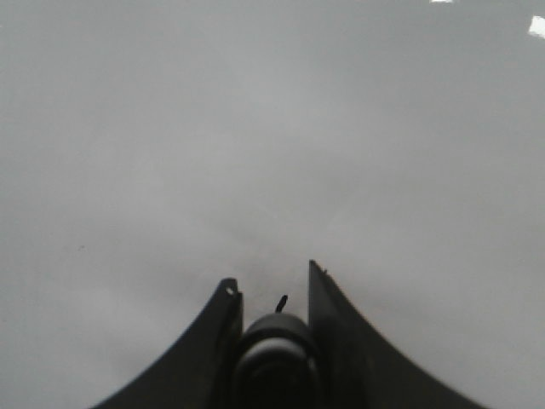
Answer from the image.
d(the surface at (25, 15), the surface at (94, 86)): 0.053 m
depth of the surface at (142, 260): 0.242 m
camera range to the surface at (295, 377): 0.073 m
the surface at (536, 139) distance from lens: 0.154 m
